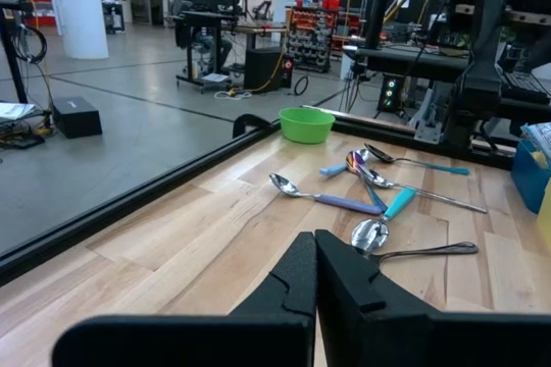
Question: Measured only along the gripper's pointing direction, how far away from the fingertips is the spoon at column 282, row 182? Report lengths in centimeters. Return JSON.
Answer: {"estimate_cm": 37.1}

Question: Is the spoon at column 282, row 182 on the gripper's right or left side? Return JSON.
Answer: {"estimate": "left"}

